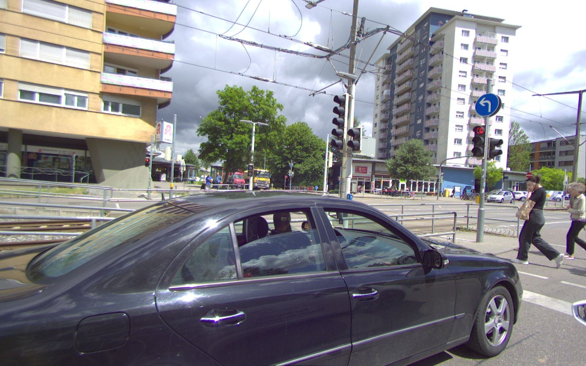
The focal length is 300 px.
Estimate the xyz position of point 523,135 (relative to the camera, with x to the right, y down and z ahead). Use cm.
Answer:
(6026, -1259, 7940)

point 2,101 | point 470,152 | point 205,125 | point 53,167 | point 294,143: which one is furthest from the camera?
point 294,143

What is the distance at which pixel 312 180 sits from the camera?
2360 inches

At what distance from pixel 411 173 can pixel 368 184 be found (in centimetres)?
1063

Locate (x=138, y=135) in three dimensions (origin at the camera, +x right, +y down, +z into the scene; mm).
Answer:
(-11969, -3660, 22938)

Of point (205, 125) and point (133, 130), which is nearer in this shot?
point (133, 130)

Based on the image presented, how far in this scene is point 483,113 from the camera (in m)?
8.16

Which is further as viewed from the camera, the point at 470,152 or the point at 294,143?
the point at 294,143

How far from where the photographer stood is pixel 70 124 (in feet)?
68.9

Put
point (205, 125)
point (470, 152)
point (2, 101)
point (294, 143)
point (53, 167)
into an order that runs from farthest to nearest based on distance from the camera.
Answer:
point (294, 143) → point (205, 125) → point (53, 167) → point (2, 101) → point (470, 152)

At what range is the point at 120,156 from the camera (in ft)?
77.2

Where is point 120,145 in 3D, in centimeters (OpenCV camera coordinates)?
(-1367, -303, 2352)

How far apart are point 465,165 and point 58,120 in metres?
63.0

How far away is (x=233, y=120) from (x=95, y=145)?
11.8 meters

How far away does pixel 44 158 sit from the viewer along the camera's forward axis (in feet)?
77.8

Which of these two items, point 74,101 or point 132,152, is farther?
point 132,152

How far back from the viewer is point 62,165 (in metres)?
24.2

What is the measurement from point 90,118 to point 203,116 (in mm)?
9672

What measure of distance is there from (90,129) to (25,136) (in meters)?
6.15

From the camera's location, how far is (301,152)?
6209cm

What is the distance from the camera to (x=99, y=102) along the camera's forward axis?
2176 centimetres

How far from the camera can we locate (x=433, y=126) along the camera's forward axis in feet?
224

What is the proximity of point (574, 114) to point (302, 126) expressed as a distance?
45040 mm
